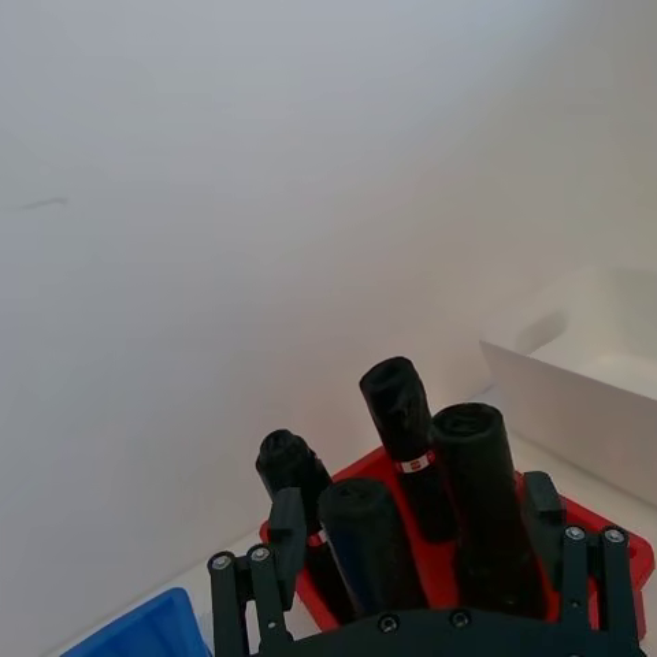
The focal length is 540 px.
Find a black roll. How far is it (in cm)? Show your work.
Location: (359, 513)
Edges: (335, 560), (407, 536)
Size in pixels = √((407 - 335)² + (560 - 536)²) = 76 px
Real size ≈ 3.9 cm
Depth = focal length × real size / size in pixels = 540 × 3.9 / 76 = 27.7 cm
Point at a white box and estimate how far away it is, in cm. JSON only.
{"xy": [617, 366], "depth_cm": 61.2}
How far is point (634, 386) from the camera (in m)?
0.574
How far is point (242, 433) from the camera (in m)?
0.514
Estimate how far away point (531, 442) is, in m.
0.542
